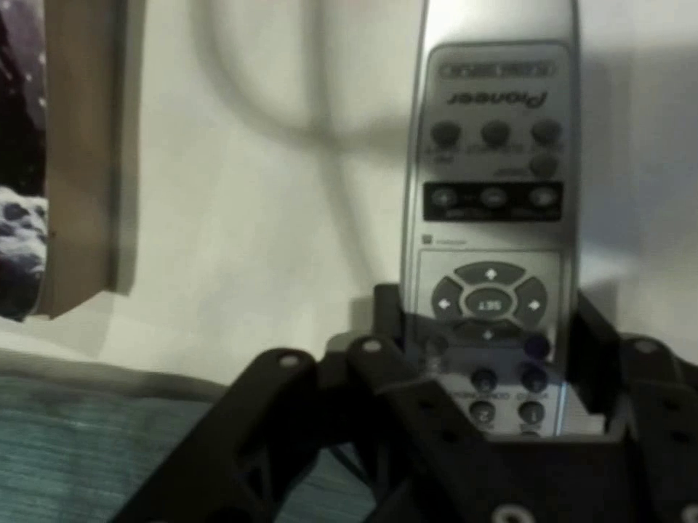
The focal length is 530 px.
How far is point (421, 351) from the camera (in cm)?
14.4
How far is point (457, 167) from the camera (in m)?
0.133
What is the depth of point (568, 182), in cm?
13.2
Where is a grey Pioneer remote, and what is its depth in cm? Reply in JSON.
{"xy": [489, 271], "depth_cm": 13.7}
